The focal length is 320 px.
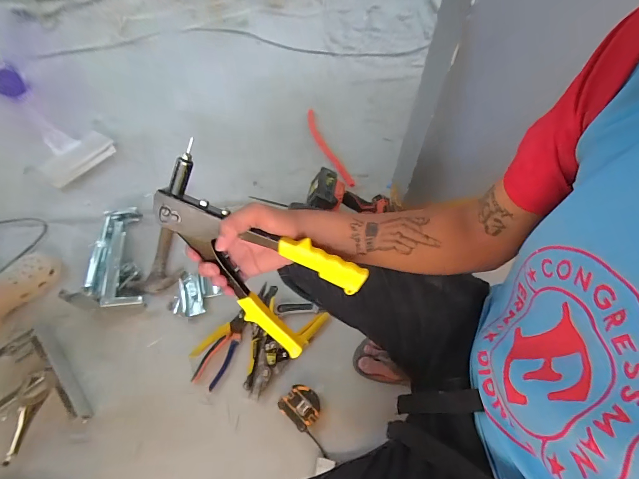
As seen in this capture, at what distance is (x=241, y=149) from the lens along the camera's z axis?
115.4cm

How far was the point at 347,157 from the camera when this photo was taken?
1.115m

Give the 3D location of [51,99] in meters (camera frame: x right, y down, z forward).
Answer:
(-1.177, -0.617, 1.406)

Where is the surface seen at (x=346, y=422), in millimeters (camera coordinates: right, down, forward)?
(56, 373, 652)

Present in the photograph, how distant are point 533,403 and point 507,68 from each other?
1.644ft

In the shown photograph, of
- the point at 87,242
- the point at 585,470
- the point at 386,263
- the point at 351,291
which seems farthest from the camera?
the point at 87,242

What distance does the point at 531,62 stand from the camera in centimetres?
51.6

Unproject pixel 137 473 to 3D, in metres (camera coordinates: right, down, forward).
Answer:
(-0.347, 0.447, 0.611)

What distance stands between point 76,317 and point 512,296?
880 mm

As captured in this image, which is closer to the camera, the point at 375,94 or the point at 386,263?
the point at 386,263

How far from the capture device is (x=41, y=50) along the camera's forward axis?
1.204 m

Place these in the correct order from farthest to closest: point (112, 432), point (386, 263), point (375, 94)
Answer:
point (375, 94) → point (112, 432) → point (386, 263)

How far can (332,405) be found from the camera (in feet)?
2.179

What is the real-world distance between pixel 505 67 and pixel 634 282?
1.484 feet

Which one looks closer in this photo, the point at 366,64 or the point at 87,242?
the point at 87,242

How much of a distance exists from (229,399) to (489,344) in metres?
0.530

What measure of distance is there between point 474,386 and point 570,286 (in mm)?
163

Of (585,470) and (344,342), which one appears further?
(344,342)

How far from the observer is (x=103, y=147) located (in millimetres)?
992

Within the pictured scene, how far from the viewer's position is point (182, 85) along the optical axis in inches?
57.07

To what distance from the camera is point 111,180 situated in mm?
1018

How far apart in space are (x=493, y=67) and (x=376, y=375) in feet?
2.004

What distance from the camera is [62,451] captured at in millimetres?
615
